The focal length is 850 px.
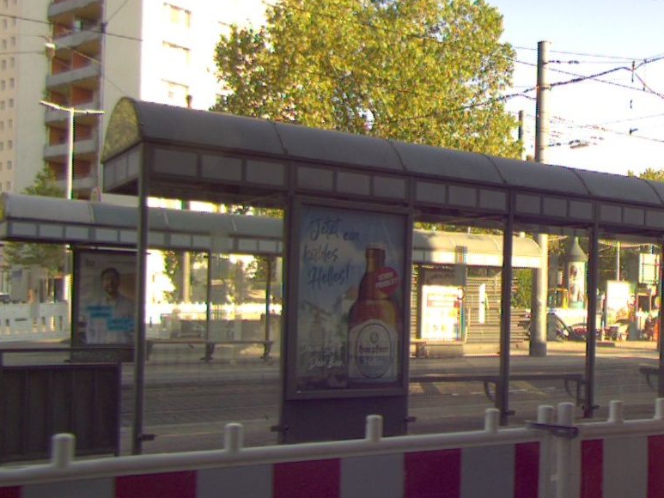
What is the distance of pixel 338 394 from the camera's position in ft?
27.7

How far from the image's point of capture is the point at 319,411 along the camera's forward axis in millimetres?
8374

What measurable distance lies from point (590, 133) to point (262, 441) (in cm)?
1728

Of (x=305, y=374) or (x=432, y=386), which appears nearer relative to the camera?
(x=305, y=374)

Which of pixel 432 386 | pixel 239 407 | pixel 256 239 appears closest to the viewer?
pixel 239 407

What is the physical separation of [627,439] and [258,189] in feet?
14.7

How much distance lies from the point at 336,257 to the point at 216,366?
29.6 ft

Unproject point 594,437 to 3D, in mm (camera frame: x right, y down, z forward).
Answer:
(2724, 1892, 8461)

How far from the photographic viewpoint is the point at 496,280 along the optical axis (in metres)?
9.44

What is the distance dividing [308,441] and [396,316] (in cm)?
153

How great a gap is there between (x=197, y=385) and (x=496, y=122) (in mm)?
32936

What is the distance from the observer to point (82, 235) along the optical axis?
16.4 m

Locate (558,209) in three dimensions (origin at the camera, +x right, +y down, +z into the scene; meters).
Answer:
(2.65, -0.47, 9.71)

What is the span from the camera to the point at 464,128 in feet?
131

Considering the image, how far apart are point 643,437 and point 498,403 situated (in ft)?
5.43

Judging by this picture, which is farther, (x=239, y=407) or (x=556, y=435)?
(x=239, y=407)

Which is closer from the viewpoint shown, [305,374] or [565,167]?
[305,374]

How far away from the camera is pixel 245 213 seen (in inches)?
708

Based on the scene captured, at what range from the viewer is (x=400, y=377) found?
8.65 meters

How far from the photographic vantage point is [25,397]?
7.35 meters

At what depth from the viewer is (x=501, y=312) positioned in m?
9.30

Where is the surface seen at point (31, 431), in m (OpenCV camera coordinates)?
(-2.35, 1.41, 7.32)

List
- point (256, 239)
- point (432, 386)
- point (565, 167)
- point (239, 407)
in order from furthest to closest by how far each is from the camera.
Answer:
point (256, 239) > point (432, 386) > point (239, 407) > point (565, 167)
